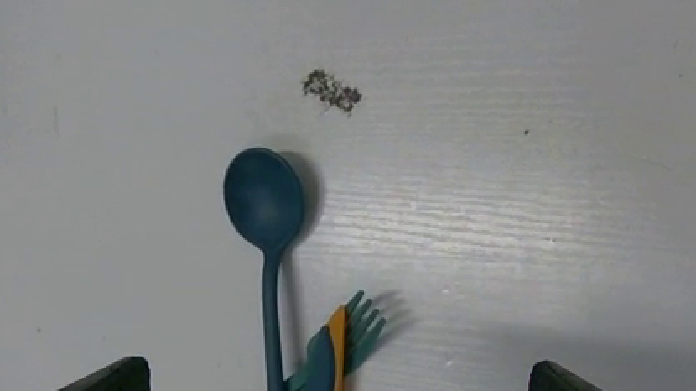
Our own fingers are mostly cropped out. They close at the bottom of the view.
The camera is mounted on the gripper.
### how far away is the thin dark blue utensil seen at (264, 187) from the camera in this shot
282 millimeters

### Does the thin dark blue utensil seen at (264, 187) lie left or right of the jaws?
left

### Determine the left-right offset of the small dark crumb seen at (319, 84) from the fingertips.
14 millimeters left

### Looking at this photo, what's the depth of the small dark crumb seen at (319, 84)?
281 millimeters

